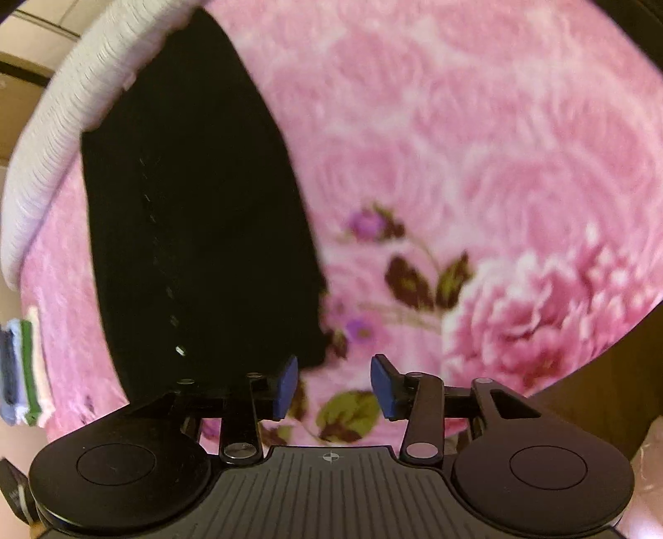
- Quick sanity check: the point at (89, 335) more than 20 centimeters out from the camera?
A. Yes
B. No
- A.
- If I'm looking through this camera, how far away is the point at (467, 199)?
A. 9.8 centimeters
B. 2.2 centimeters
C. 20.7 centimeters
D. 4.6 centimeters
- C.
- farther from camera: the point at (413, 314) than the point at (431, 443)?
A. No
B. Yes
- B.
